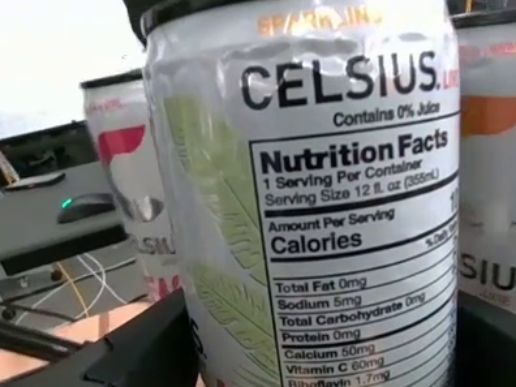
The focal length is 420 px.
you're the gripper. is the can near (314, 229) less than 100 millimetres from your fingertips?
Yep

